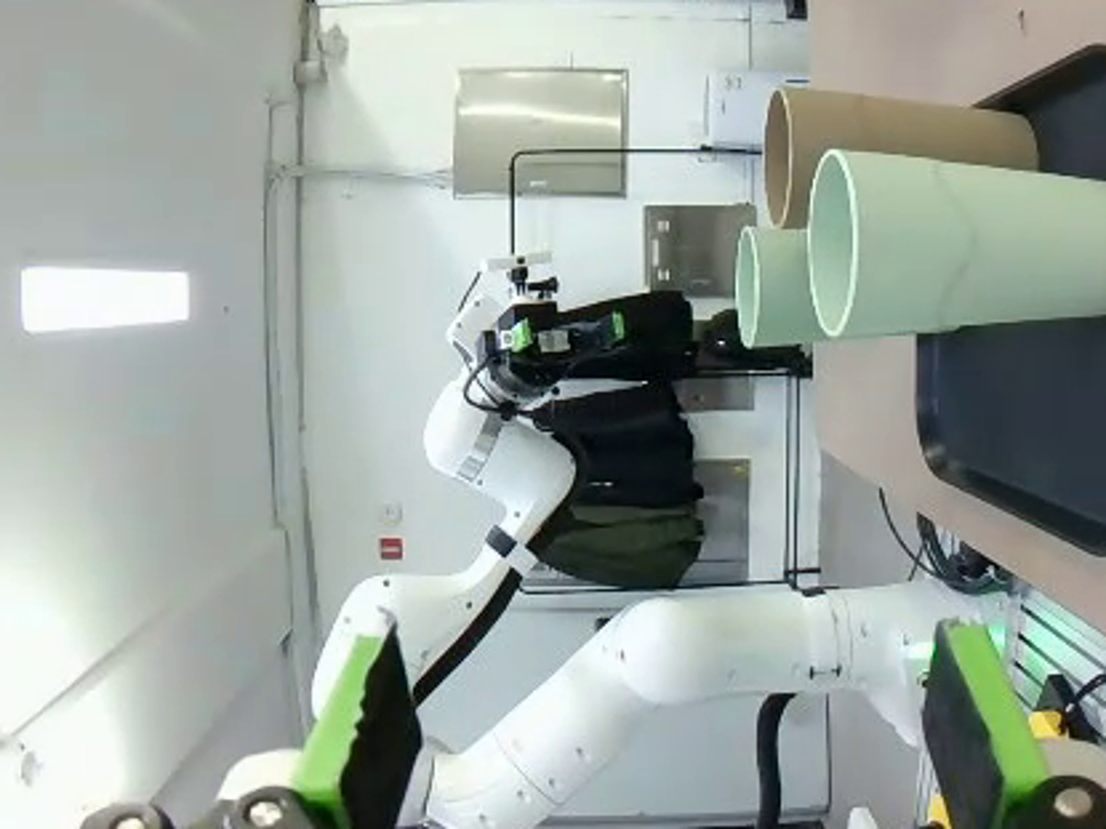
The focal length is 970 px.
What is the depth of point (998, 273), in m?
0.407
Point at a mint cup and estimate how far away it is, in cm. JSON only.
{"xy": [920, 243], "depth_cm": 39.6}
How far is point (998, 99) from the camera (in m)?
0.558
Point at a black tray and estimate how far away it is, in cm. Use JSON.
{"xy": [1040, 414], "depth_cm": 54.9}
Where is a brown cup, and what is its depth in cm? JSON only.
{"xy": [808, 123], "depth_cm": 52.0}
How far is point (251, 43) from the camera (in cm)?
390.9
